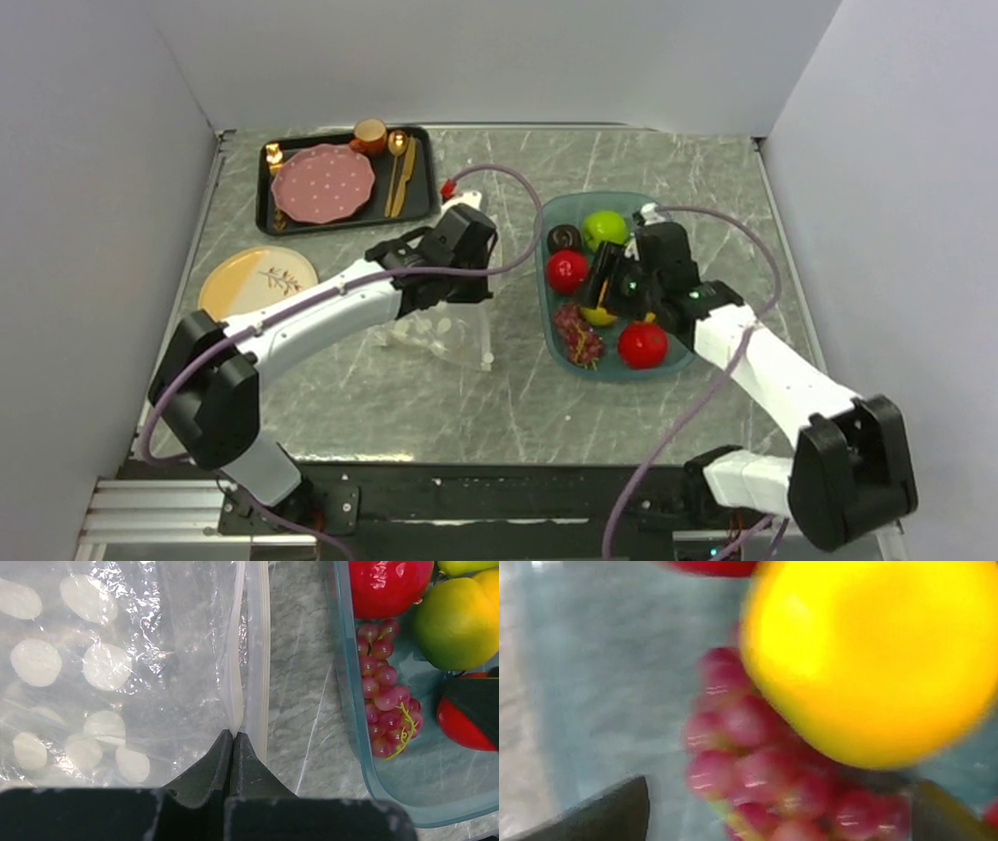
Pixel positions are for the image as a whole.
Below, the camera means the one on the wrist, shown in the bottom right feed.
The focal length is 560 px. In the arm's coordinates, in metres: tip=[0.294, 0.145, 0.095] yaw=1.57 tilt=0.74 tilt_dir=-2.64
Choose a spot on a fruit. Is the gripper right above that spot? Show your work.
Fruit: pixel (877, 628)
Where the gripper would land: (870, 724)
Offset right in the image: about 0.024 m
Offset up in the image: about 0.043 m
Image right, in the arm's axes = (cos(yaw), sin(yaw)) = (cos(1.57), sin(1.57)) = (0.001, 1.000)
Image up, in the arm's axes = (-sin(yaw), cos(yaw)) = (-1.000, 0.001)
Move = offset right * image right + offset up * image up = 0.024 * (0.001, 1.000) + 0.043 * (-1.000, 0.001) = (-0.043, 0.024) m
New position = tip + move = (0.294, 0.145) + (-0.043, 0.024) = (0.251, 0.169) m
Length of the move = sqrt((-0.043)^2 + 0.024^2) = 0.049 m
Lined up (within 0.02 m)? 0.049 >= 0.02, so no
